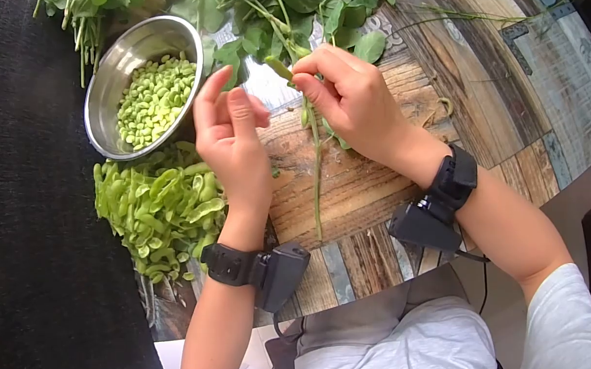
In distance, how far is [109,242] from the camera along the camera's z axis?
322 mm

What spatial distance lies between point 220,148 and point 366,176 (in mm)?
153

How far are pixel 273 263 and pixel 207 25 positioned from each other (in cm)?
33.2

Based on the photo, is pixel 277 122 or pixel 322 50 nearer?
pixel 322 50

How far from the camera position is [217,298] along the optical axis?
0.267 meters

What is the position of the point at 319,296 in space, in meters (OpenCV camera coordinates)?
(0.028, 0.117, 0.300)

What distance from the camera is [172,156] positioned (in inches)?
13.39

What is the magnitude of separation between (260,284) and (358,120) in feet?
0.570

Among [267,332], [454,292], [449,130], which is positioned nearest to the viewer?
[449,130]

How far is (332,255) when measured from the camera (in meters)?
0.304

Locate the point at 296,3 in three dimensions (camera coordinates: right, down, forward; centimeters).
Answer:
(1.0, -22.3, 32.3)

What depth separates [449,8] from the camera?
30.0 cm

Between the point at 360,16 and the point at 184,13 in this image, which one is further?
the point at 184,13

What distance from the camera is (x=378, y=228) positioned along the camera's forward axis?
297mm

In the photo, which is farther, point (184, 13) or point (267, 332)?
point (267, 332)

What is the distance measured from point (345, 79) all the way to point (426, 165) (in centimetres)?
9.7

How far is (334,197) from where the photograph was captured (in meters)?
0.310

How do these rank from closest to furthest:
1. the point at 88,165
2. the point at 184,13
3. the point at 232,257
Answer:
1. the point at 232,257
2. the point at 88,165
3. the point at 184,13

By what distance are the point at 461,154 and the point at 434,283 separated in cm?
28.2

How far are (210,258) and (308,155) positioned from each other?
147 millimetres

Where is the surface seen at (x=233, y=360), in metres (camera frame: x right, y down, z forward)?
(-0.059, 0.194, 0.282)

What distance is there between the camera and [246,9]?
0.340 metres

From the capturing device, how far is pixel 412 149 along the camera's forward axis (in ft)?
0.762
